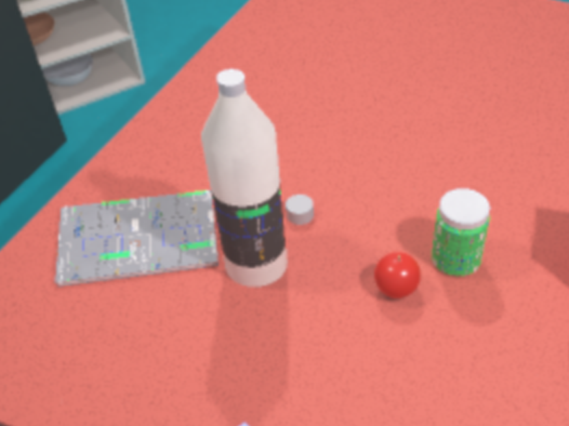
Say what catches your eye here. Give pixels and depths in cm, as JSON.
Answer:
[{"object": "bottle", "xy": [245, 184], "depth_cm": 93.8}, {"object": "book", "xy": [135, 238], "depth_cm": 113.7}, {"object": "jar", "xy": [459, 232], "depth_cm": 99.5}]

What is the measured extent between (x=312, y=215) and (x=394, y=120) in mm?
275

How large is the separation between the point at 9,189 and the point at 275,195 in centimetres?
145.3

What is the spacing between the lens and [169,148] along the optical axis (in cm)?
129.4

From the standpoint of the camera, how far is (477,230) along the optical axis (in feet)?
3.266

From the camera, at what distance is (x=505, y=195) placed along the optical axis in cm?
117.2

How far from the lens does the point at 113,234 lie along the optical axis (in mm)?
1146

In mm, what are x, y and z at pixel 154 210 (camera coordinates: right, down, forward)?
(-192, -1, 1177)

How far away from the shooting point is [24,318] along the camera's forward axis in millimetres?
1055

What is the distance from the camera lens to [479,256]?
1038 millimetres

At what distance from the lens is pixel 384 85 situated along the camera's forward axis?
4.564 ft

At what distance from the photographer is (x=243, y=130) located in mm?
900

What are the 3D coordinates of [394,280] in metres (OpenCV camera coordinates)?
(0.146, 0.088, 0.999)

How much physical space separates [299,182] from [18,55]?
3.976ft
